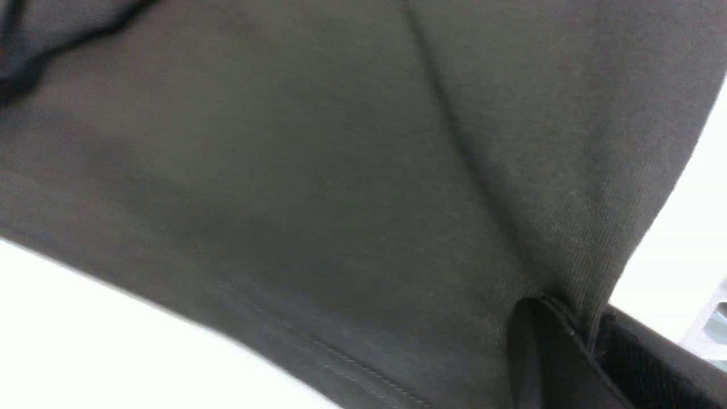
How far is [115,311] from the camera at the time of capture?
8.80 inches

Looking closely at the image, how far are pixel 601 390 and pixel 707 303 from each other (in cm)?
16.3

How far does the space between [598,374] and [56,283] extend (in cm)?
21.9

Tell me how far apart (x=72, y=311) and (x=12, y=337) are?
0.103ft

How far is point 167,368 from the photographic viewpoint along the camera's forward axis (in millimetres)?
227

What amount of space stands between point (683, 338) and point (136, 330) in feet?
0.758

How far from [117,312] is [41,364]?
0.143 ft

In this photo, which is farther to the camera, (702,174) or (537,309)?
(702,174)

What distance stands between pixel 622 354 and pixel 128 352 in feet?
0.671

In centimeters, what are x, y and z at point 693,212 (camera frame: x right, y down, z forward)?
(13.0, 0.1, 20.5)

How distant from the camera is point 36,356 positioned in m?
0.228

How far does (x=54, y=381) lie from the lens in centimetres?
23.0

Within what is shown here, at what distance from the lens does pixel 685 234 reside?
207 millimetres

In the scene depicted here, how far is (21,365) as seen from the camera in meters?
0.229

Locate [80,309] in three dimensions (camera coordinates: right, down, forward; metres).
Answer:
(-0.123, 0.043, 0.224)

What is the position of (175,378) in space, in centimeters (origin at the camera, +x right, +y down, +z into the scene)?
(-8.4, 7.4, 22.8)

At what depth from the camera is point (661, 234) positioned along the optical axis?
20.8cm

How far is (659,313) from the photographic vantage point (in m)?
0.213

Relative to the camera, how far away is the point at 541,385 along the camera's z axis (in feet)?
0.286

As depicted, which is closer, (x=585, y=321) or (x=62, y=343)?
(x=585, y=321)

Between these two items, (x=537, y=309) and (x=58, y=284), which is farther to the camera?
(x=58, y=284)
